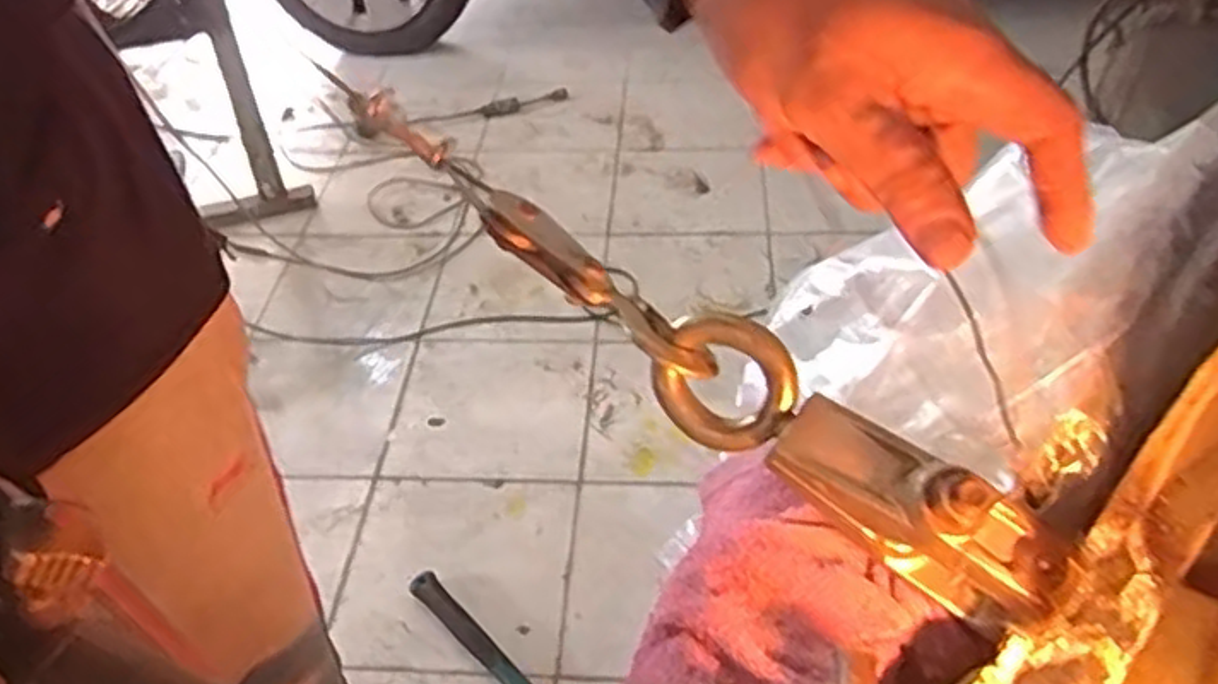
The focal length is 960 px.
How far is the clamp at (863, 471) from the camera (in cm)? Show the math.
Edges: (670, 331), (1067, 596)
Physical size: about 21.7 cm
Size in pixels = sqrt((1067 - 670)^2 + (596 - 331)^2) = 477 px
Distance from the camera = focal length * physical size / size in pixels = 960 * 21.7 / 477 = 43.7 cm
